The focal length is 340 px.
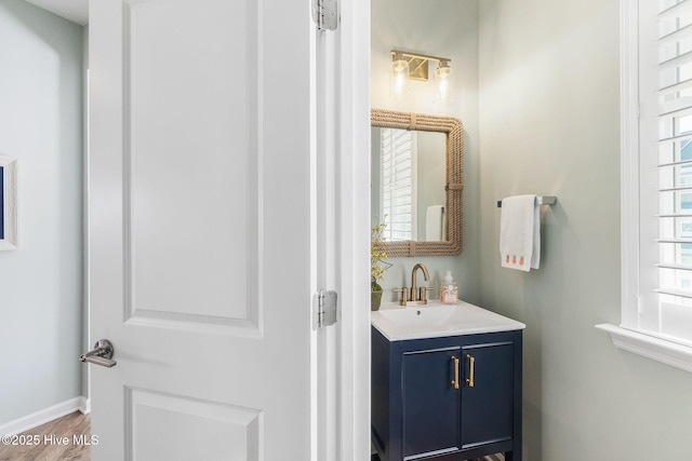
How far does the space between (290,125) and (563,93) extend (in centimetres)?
133

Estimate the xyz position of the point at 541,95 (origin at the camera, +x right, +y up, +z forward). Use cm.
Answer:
(93, 64, 162)

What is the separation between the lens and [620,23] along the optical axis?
124 centimetres

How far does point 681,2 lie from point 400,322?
1.59m

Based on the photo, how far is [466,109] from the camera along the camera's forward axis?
6.69 ft

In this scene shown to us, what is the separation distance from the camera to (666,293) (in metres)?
1.12

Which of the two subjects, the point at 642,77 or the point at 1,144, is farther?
the point at 1,144

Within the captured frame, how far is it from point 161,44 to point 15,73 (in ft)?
6.43

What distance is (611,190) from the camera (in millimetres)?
1294

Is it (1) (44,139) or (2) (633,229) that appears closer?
(2) (633,229)

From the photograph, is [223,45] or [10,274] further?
[10,274]

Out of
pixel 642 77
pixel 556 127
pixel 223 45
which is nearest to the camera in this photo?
pixel 223 45

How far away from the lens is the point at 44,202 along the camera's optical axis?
2219 millimetres

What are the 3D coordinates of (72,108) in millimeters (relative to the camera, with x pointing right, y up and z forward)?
(-1894, 848, 2355)

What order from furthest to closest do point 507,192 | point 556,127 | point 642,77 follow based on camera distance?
point 507,192, point 556,127, point 642,77

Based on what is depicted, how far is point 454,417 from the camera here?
1419 millimetres

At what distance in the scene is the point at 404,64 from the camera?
1.84m

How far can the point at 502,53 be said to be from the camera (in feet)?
6.11

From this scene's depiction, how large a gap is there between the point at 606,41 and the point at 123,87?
170 centimetres

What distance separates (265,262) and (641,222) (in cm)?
129

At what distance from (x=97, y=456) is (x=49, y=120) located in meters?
2.22

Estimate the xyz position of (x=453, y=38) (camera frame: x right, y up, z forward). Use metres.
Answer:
(0.63, 1.13, 2.00)

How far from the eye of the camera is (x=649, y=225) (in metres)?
1.18
